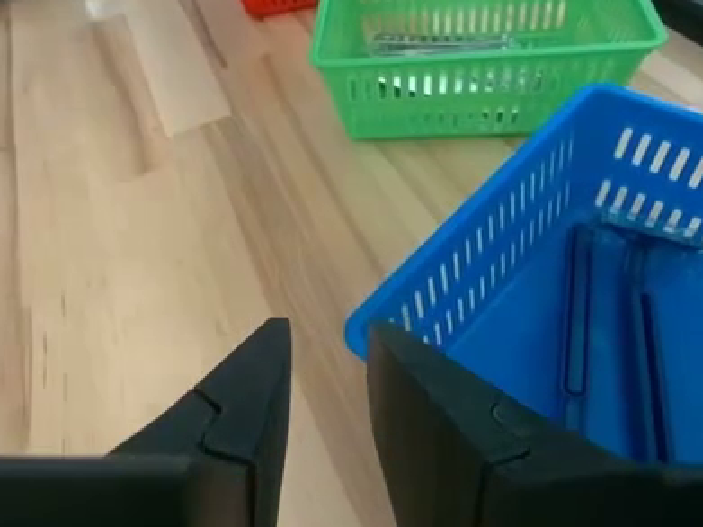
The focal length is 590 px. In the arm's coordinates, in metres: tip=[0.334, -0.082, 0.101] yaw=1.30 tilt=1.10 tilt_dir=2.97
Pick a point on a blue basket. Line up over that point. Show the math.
Blue basket: at (558, 238)
Going straight down, the gripper lands at: (378, 523)
Gap right in the image ≈ 0.087 m
Gap up in the image ≈ 0.107 m
Image right, in the arm's axes = (cos(yaw), sin(yaw)) = (cos(1.30), sin(1.30)) = (0.267, 0.964)
Image up, in the arm's axes = (-sin(yaw), cos(yaw)) = (-0.964, 0.267)
Move = gap right × image right + gap up × image up = 0.087 × (0.267, 0.964) + 0.107 × (-0.964, 0.267) = (-0.080, 0.112) m
Target = tip + move = (0.334, -0.082) + (-0.080, 0.112) = (0.254, 0.030) m
Distance to move = √((-0.080)² + 0.112²) = 0.138 m
Lined up before moving (within 0.02 m)? 0.138 ≥ 0.02, so no
